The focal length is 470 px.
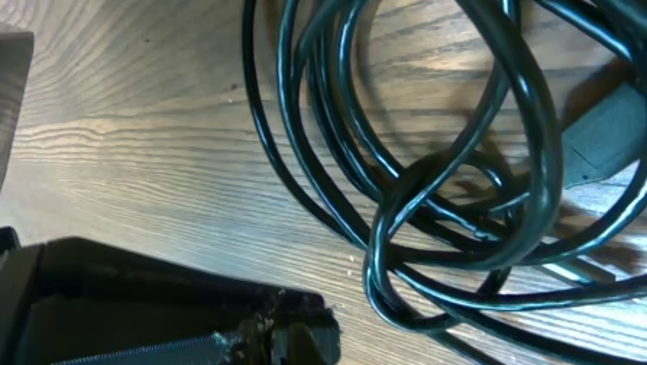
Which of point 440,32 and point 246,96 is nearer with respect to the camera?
point 440,32

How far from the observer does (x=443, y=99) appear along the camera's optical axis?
0.14 metres

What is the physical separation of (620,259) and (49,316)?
0.476 ft

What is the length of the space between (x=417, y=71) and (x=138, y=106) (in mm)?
176

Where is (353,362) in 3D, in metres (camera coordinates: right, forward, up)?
(0.016, 0.264, -0.100)

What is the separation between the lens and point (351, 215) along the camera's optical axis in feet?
0.55

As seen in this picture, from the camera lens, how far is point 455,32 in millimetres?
128

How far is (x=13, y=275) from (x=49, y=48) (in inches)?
9.34

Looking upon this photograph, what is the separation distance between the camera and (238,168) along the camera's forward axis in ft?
0.75

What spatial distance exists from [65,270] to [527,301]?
0.12m

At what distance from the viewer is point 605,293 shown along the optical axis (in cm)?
12.6

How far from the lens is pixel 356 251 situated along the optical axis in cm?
20.7

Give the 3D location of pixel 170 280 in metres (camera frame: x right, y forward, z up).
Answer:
(-0.041, 0.122, -0.026)

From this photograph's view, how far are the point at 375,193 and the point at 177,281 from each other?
7.2 cm

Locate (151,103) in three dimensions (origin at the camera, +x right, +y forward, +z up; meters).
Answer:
(-0.093, 0.246, 0.043)

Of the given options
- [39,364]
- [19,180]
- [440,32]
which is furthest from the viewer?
[19,180]

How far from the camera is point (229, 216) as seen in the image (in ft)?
0.85

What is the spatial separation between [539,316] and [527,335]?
1.4 cm

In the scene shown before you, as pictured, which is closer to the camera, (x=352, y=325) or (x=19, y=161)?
(x=352, y=325)

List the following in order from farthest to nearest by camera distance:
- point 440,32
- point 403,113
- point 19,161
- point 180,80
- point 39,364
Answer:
point 19,161, point 180,80, point 403,113, point 440,32, point 39,364

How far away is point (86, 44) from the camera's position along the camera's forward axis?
257 millimetres

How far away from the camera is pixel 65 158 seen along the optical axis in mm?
388

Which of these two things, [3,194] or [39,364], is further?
[3,194]
